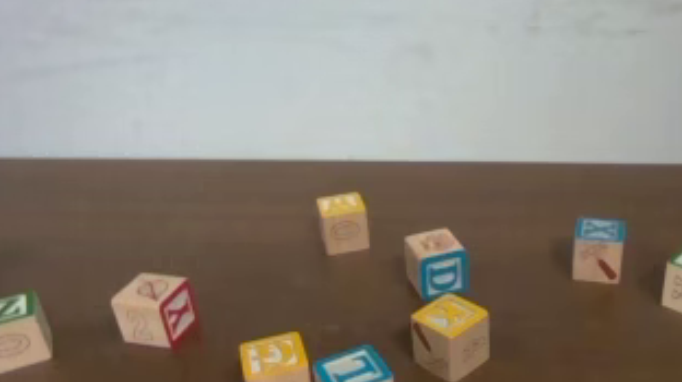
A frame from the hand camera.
1. Taking the point at (578, 313) as the reference, how far behind it is the point at (182, 156) in depth (millimetres)? Roughly is fine. Leave out the unit.
296
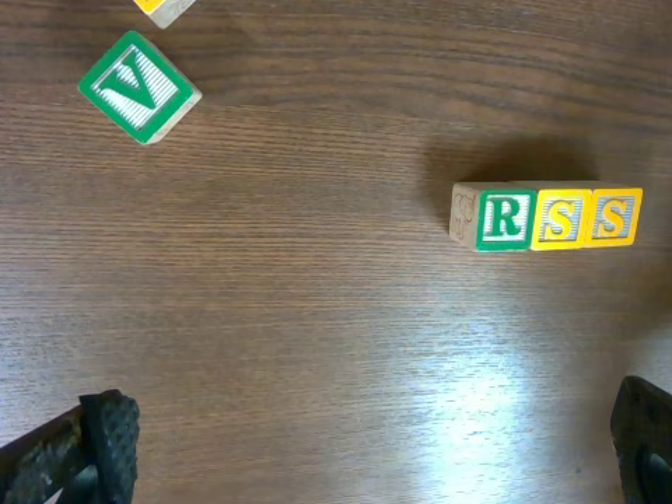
2. Taking the point at (44, 431) as the reference, how far behind it is the point at (230, 256) in depth (millimetres)? Roughly is fine. Leave out the unit.
155
